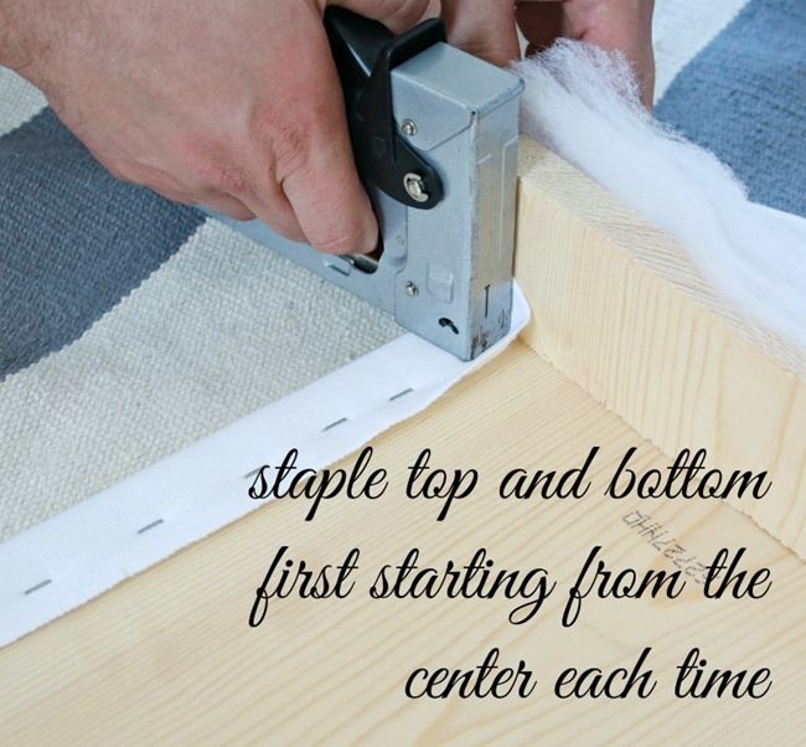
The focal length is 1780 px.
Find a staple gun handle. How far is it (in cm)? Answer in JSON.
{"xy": [375, 103], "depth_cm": 49.9}
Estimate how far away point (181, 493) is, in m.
0.499
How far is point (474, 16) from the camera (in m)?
0.543
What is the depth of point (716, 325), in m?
0.471
